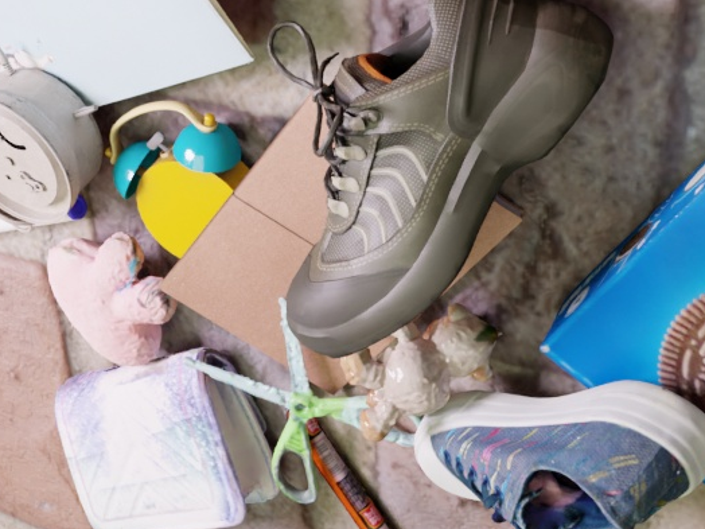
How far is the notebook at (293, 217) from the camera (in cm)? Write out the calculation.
Edge pixels: (164, 287), (519, 214)
True span parallel to the image plane ≈ 22.7 cm
Span in the image = √((519 − 164)² + (287 − 214)²) = 362 px
Focal length ≈ 1230 px
Depth = focal length × true span / span in the image = 1230 × 22.7 / 362 = 77.1 cm
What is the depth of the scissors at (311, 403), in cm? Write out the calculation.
Edge pixels: (282, 298), (385, 440)
True span parallel to the image plane ≈ 11.8 cm
Span in the image = √((385 − 282)² + (440 − 298)²) = 175 px
Depth = focal length × true span / span in the image = 1230 × 11.8 / 175 = 82.9 cm
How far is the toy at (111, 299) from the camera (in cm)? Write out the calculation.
Edge pixels: (69, 238), (151, 362)
True span parallel to the image plane ≈ 10.6 cm
Span in the image = √((151 − 69)² + (362 − 238)²) = 149 px
Depth = focal length × true span / span in the image = 1230 × 10.6 / 149 = 87.5 cm
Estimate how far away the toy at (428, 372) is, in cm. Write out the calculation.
Edge pixels: (365, 395), (497, 335)
True span parallel to the image plane ≈ 8.9 cm
Span in the image = √((497 − 365)² + (395 − 335)²) = 145 px
Depth = focal length × true span / span in the image = 1230 × 8.9 / 145 = 75.5 cm
